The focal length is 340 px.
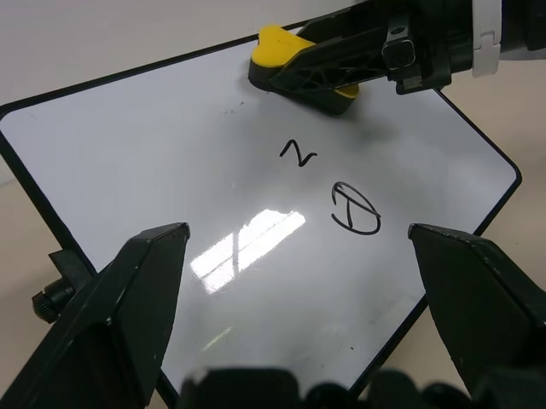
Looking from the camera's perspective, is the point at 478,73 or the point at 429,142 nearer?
the point at 478,73

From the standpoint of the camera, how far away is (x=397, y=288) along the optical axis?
177mm

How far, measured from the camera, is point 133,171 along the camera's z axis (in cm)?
16.0

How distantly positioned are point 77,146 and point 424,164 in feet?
0.686

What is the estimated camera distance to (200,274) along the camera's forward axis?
0.149 metres

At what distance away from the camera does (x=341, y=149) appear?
21.1 centimetres

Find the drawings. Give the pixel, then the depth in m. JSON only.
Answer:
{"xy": [349, 213], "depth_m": 0.191}

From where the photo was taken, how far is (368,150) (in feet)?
0.717

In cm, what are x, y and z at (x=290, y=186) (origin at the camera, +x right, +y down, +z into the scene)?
(1.0, -1.2, 18.6)

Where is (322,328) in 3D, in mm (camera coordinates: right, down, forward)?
(23, 56, 156)

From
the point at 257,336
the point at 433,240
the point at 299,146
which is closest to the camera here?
the point at 433,240

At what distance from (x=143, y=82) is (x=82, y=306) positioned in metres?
0.156

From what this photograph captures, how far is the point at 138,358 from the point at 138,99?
14.9 cm

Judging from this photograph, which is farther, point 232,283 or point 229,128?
point 229,128

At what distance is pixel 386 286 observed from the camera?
176 millimetres

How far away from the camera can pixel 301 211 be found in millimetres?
181

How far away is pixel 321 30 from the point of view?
20.6cm

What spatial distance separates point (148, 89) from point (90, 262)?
100 millimetres
